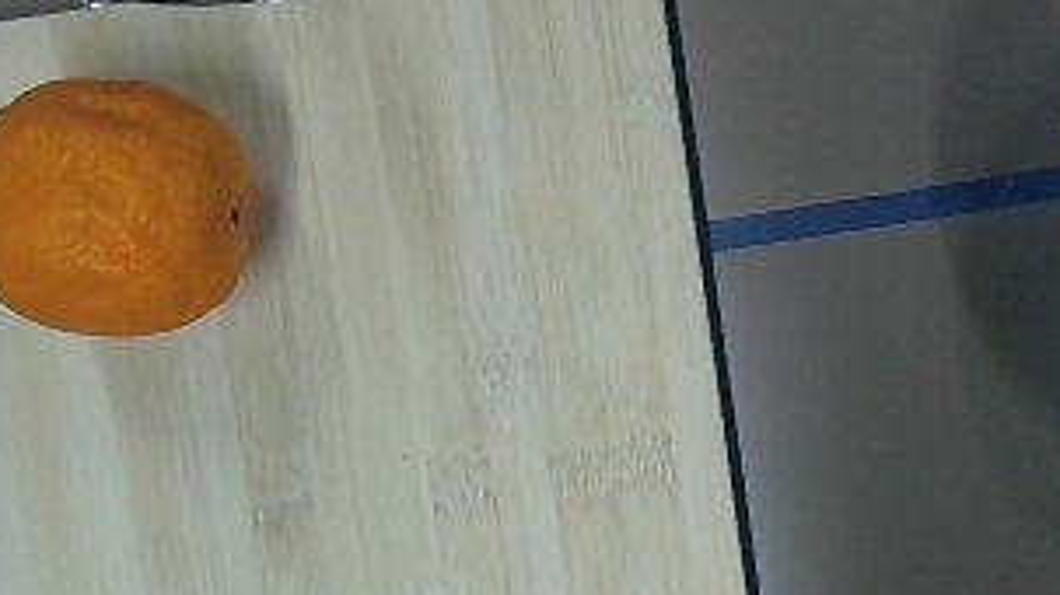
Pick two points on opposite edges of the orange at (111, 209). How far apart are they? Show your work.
Actual span: about 7.1 cm
Opposite edges: (105, 333), (118, 81)
Span in the image = sqrt((118 - 105)^2 + (333 - 81)^2) = 252 px
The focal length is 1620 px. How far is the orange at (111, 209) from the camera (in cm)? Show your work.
Depth = focal length * actual span / span in the image = 1620 * 7.1 / 252 = 45.6 cm
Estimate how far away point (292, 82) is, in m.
0.50
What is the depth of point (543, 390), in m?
0.51
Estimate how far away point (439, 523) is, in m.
0.51
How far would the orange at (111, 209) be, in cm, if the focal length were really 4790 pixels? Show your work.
Depth = focal length * actual span / span in the image = 4790 * 7.1 / 252 = 135.0 cm
